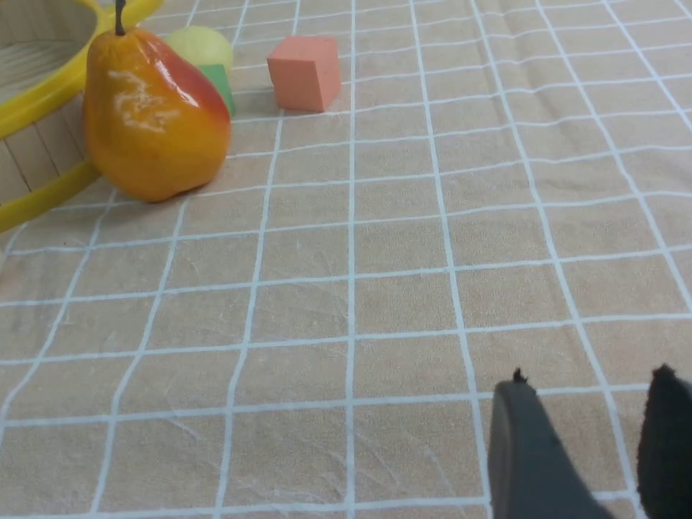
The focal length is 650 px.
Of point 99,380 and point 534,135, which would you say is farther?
point 534,135

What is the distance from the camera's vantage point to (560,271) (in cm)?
31.1

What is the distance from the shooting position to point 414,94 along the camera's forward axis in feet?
1.463

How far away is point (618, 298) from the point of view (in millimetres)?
295

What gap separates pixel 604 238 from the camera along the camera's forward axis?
1.062 feet

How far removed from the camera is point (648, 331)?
280 mm

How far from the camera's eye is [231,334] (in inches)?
11.99

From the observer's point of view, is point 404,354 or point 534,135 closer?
point 404,354

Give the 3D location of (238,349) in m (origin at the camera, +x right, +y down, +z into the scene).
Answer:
(-0.049, 0.041, 0.297)

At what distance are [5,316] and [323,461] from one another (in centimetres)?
19.0

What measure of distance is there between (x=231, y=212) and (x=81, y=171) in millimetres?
105

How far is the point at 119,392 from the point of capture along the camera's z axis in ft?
0.942

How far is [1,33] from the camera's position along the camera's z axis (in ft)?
1.675

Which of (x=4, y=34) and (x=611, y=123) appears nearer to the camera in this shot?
(x=611, y=123)

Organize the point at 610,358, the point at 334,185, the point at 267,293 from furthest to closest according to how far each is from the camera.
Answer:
the point at 334,185 → the point at 267,293 → the point at 610,358

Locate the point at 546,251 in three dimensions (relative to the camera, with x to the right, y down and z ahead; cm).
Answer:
(9.7, -0.4, 32.1)

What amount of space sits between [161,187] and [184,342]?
0.357 ft

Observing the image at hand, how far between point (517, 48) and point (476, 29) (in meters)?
0.044

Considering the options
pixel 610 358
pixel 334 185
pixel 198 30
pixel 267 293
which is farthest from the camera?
pixel 198 30

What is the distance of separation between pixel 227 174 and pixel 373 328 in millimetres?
159

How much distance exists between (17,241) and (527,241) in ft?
0.935

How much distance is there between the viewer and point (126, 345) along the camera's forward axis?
307mm

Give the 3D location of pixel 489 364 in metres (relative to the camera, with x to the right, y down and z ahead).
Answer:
(0.060, 0.044, 0.277)
